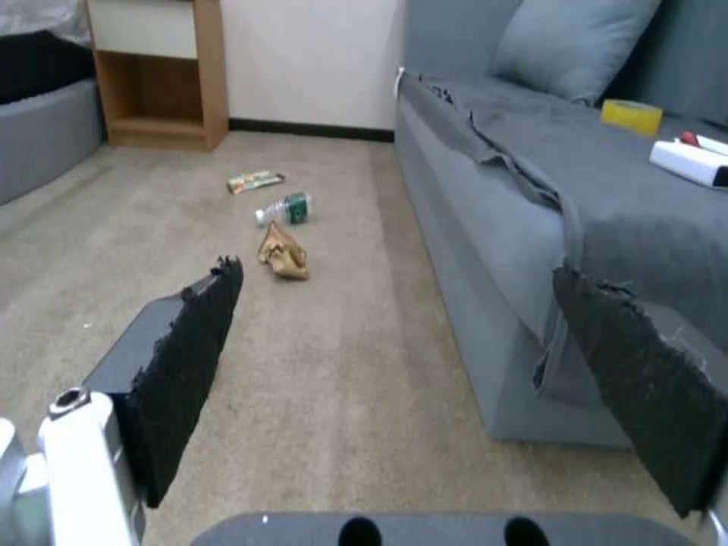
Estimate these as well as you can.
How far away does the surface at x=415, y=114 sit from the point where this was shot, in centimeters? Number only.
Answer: 112.6
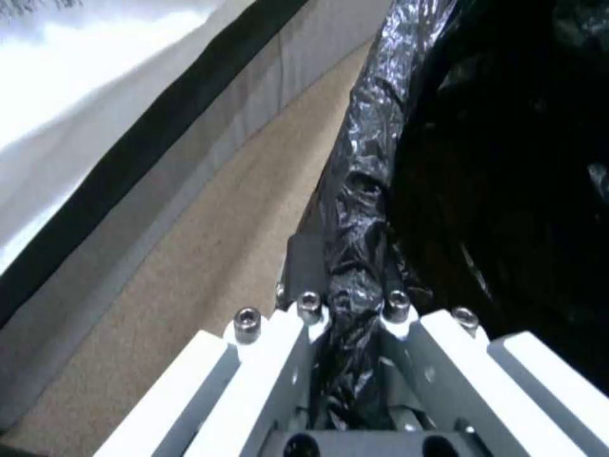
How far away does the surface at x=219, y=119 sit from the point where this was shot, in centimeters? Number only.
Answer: 55.2
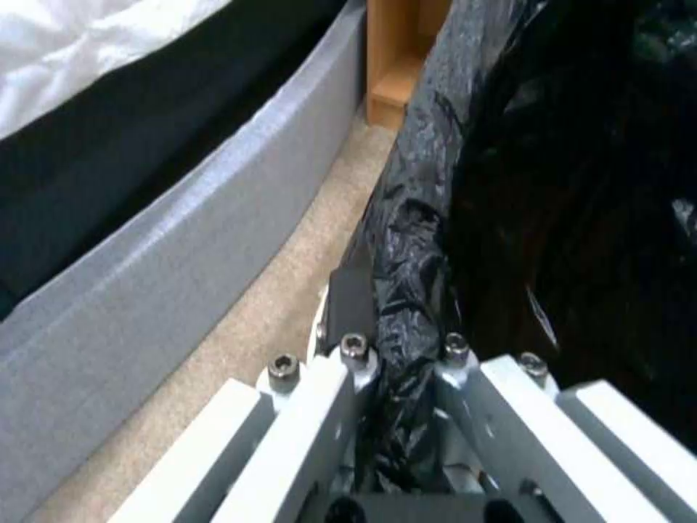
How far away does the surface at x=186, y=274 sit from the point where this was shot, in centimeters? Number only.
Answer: 49.0
